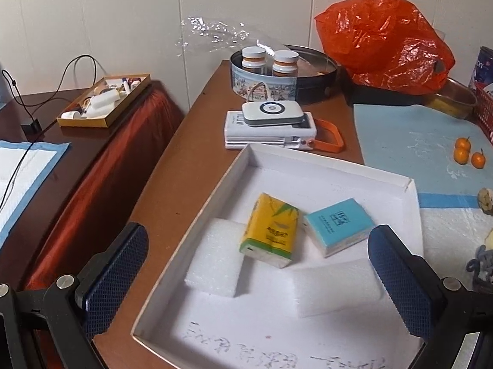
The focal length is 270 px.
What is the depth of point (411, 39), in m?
0.48
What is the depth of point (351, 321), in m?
0.22
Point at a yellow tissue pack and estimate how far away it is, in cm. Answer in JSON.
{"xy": [270, 229], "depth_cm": 27.5}
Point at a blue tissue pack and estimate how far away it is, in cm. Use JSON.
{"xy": [338, 226], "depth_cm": 28.6}
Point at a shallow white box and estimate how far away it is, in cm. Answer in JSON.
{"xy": [411, 195], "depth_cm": 31.7}
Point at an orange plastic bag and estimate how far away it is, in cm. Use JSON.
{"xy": [385, 47], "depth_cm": 48.9}
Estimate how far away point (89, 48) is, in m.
0.78
